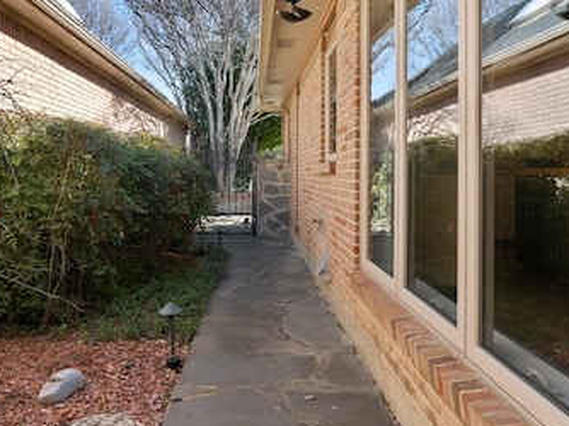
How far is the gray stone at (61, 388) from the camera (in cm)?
290.8
